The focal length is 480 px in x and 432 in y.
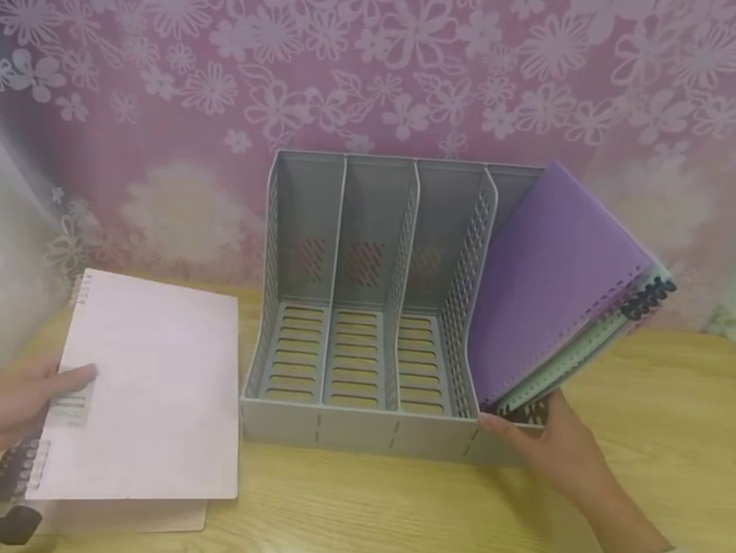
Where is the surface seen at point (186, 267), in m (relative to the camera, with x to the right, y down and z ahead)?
(-0.289, -0.015, 0.733)

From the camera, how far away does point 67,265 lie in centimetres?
65.2

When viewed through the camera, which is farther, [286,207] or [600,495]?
[286,207]

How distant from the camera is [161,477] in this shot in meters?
0.420

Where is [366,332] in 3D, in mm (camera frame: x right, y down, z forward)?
(-3, 89, 687)

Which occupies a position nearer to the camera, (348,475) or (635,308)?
(635,308)

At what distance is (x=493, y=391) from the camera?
0.525m

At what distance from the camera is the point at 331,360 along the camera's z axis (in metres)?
0.633

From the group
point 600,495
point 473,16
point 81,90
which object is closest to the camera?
point 600,495

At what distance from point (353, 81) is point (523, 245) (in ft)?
0.923

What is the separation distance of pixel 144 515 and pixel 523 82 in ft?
2.057

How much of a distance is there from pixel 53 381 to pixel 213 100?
375 millimetres

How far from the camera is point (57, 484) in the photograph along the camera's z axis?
376 mm

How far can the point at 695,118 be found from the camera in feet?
1.864

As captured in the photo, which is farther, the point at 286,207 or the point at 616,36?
the point at 286,207

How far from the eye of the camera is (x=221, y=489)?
441 millimetres

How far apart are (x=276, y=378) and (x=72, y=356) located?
23.9 centimetres

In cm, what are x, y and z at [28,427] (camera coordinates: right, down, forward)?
(-29.5, 14.6, 38.4)

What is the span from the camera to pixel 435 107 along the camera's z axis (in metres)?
0.550

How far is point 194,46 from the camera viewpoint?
0.497 m

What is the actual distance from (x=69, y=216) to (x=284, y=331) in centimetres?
35.9

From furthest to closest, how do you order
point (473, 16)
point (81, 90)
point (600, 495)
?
point (81, 90), point (473, 16), point (600, 495)

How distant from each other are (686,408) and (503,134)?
17.41 inches
